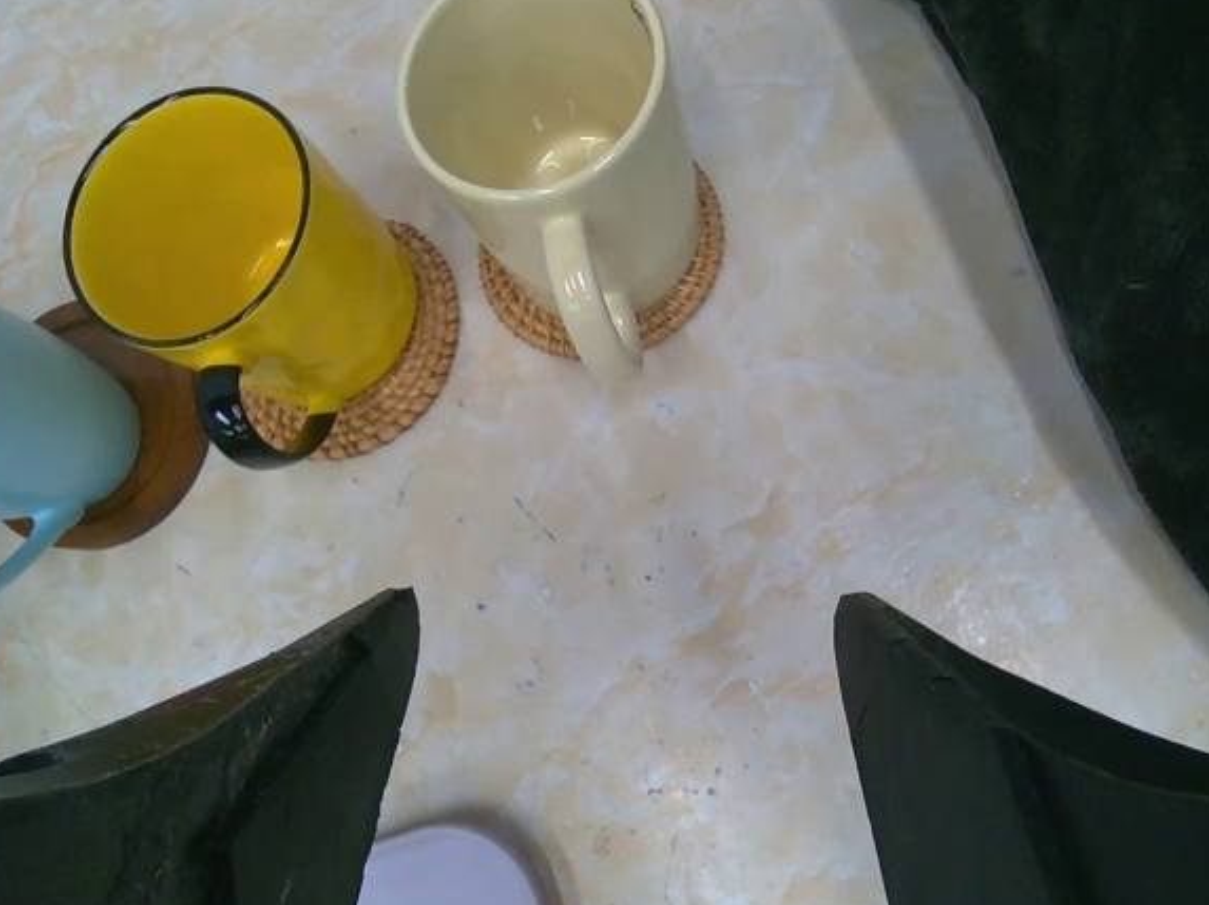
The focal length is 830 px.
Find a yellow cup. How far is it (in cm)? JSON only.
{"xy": [222, 249], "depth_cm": 31.7}
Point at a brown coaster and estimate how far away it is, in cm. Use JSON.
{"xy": [524, 317], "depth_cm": 32.7}
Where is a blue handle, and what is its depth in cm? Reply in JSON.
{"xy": [53, 522], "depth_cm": 31.0}
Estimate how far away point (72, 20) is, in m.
0.401
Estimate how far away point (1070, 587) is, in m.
0.280
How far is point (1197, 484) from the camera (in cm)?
23.0
